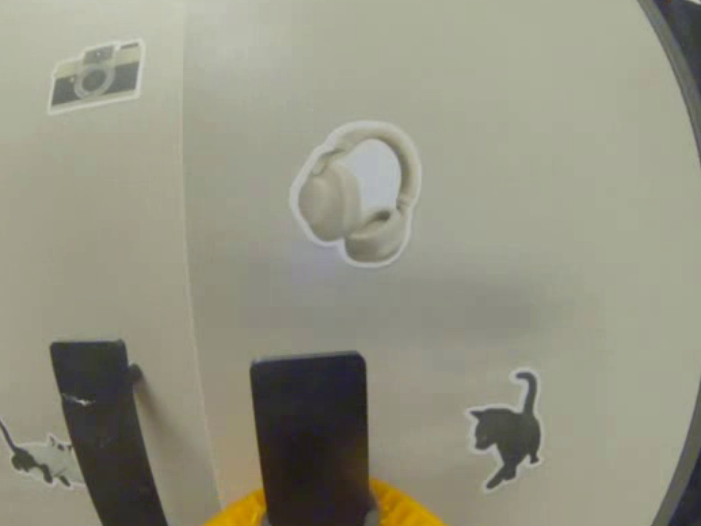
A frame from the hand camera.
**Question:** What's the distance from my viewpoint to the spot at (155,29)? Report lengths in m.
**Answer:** Roughly 0.131 metres

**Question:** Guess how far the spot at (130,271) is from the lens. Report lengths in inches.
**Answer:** Roughly 5.2 inches

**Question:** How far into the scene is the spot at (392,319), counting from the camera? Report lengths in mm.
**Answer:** Roughly 136 millimetres

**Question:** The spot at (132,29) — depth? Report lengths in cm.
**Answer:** Roughly 13.0 centimetres

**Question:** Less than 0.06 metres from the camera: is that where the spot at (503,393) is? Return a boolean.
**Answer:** False

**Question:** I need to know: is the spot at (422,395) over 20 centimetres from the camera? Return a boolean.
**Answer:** False

